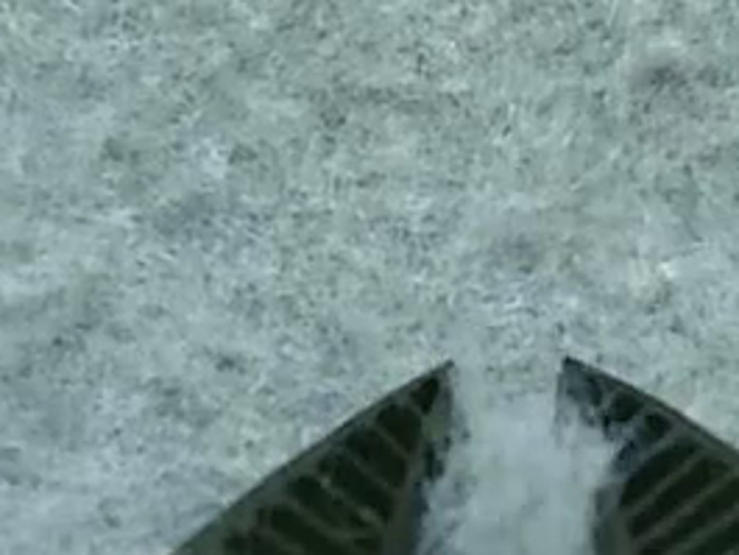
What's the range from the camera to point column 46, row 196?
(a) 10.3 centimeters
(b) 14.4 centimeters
(b)

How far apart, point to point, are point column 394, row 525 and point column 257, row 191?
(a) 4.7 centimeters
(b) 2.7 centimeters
(a)

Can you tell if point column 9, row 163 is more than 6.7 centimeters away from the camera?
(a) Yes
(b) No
(a)

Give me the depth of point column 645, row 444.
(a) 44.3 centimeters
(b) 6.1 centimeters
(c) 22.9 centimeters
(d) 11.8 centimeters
(d)

